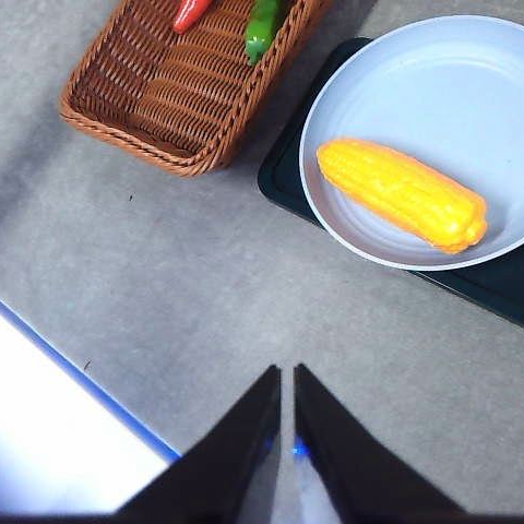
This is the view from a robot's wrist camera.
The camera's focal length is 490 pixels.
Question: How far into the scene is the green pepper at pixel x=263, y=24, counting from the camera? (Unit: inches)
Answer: 16.4 in

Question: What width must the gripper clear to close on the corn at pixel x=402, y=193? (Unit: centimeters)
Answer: 4.5 cm

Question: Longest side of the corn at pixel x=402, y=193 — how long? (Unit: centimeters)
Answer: 13.0 cm

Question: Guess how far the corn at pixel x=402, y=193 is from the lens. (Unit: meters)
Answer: 0.320 m

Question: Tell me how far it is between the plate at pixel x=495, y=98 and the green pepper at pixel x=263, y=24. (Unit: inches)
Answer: 7.8 in

